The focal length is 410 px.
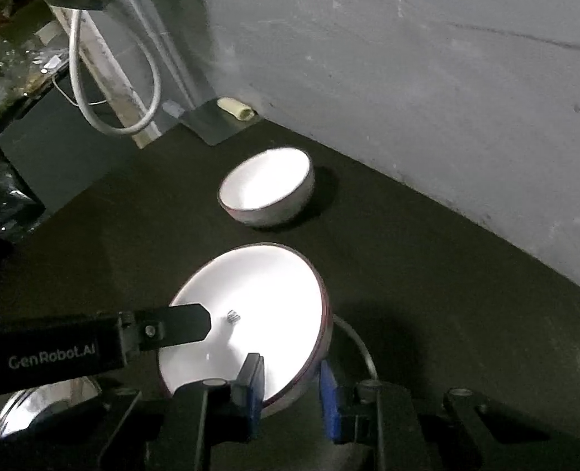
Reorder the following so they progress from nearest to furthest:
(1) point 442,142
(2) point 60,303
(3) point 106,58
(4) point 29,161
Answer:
(1) point 442,142 → (2) point 60,303 → (3) point 106,58 → (4) point 29,161

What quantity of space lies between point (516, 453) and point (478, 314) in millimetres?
188

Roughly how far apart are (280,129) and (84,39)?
1.851 ft

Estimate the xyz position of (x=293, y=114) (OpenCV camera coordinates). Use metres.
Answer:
(0.003, -0.141, 0.472)

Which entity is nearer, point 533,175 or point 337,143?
point 533,175

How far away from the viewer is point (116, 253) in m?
0.446

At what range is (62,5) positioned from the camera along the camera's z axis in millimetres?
454

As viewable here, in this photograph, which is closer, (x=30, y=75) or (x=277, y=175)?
(x=277, y=175)

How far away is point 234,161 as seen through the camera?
0.491 meters

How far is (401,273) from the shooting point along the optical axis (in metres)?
0.277

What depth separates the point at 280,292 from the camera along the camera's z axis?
7.40 inches

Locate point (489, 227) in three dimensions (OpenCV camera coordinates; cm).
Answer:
(14.8, -0.8, 28.4)

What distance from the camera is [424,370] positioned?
21.9 centimetres

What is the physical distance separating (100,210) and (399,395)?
0.556m

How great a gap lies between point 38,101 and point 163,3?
0.701 m

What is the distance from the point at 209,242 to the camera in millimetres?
389

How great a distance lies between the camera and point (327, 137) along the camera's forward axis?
43.6cm
